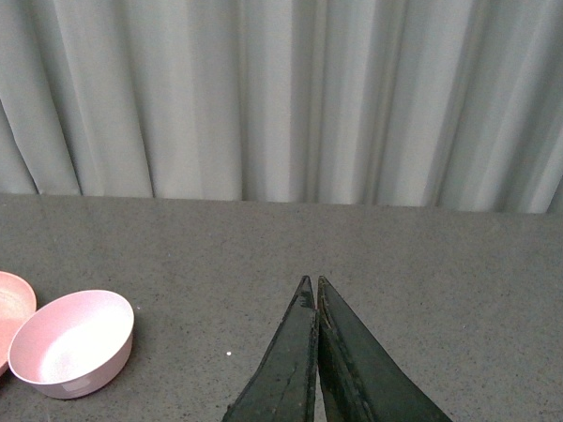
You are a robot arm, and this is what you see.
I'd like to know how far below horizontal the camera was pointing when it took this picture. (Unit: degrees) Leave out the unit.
30

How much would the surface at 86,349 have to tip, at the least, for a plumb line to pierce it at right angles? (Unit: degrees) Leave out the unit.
5

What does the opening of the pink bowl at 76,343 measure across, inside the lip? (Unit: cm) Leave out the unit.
12

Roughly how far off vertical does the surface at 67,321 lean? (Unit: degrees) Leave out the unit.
31

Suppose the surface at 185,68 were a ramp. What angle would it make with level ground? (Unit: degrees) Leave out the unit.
86

